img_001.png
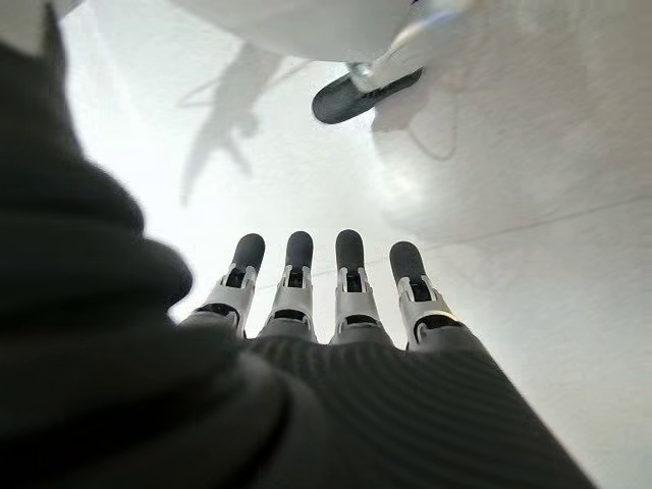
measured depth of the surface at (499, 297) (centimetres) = 41.7
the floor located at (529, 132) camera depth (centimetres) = 36.4
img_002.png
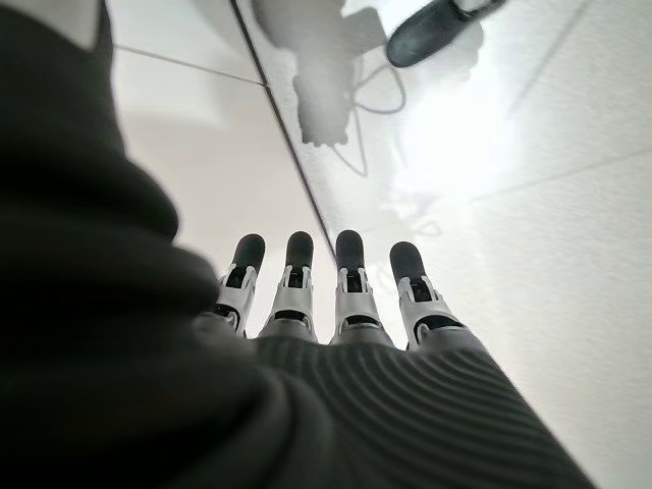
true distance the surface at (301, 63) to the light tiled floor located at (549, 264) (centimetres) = 53.2
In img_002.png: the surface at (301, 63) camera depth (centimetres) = 50.7
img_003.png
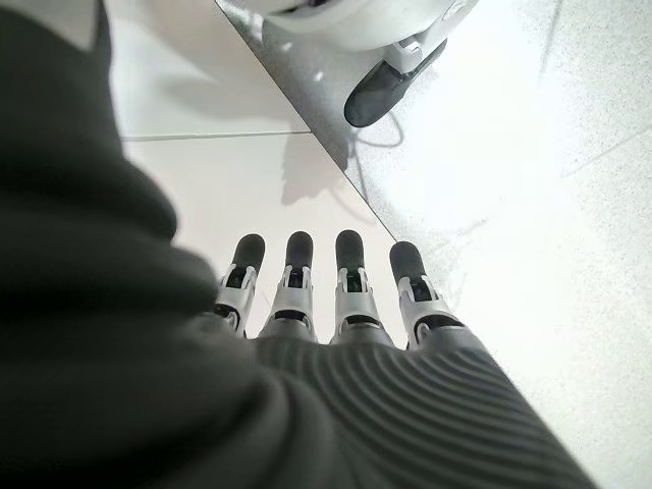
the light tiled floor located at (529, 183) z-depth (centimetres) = 45.6
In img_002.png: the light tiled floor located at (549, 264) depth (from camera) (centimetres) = 50.2
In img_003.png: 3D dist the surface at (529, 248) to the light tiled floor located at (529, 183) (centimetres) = 10.1
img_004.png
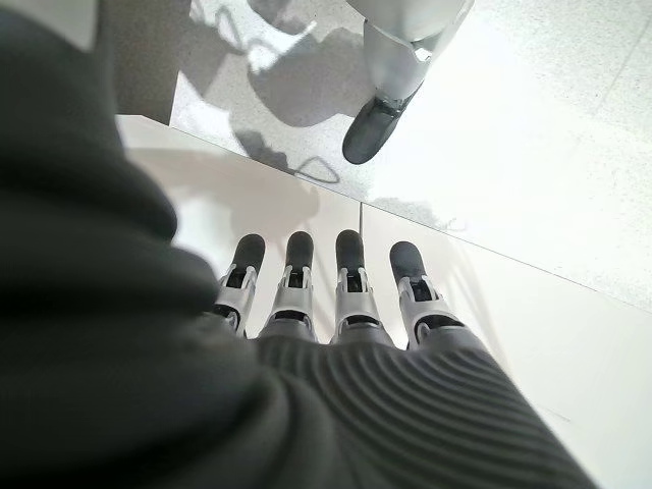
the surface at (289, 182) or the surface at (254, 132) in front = surface at (289, 182)
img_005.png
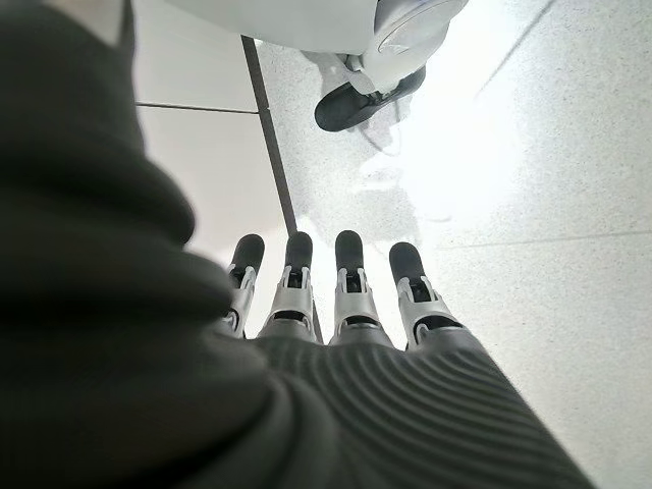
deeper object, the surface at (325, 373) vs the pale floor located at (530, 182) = pale floor located at (530, 182)
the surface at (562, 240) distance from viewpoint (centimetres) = 46.5
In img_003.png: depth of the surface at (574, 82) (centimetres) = 40.2
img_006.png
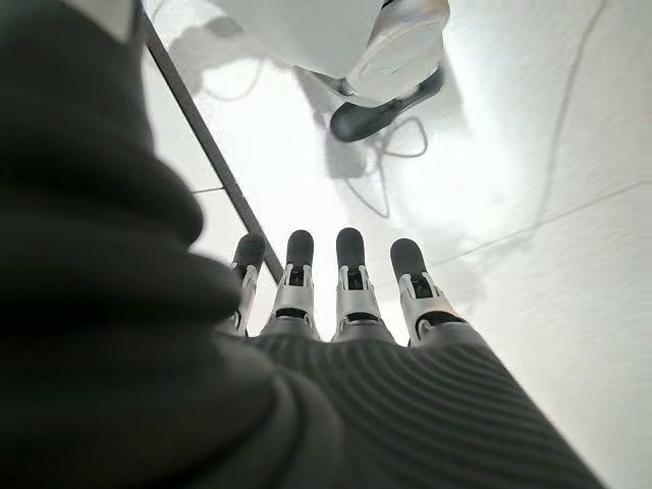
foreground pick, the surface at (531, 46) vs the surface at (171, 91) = surface at (531, 46)
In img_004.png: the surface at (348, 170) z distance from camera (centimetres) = 54.0
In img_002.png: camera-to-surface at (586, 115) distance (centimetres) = 42.3
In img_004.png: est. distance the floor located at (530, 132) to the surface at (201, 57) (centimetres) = 55.9
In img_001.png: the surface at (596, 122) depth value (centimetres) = 34.3
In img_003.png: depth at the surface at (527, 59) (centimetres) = 41.1
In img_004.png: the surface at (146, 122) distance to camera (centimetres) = 50.1
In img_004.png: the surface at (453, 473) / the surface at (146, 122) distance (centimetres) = 58.3
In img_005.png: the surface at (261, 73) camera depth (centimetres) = 52.9
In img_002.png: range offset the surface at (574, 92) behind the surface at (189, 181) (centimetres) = 14.2
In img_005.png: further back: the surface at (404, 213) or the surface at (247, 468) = surface at (404, 213)
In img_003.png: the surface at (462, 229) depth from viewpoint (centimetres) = 49.9
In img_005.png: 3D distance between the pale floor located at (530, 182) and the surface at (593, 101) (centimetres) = 12.4
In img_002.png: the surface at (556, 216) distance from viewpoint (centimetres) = 47.6
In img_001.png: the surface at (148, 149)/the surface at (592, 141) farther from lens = surface at (148, 149)
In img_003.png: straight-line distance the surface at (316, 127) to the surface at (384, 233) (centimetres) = 21.8
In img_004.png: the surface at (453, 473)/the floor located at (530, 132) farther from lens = floor located at (530, 132)
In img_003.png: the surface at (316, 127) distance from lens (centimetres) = 52.7
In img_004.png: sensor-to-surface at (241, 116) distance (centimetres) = 54.7
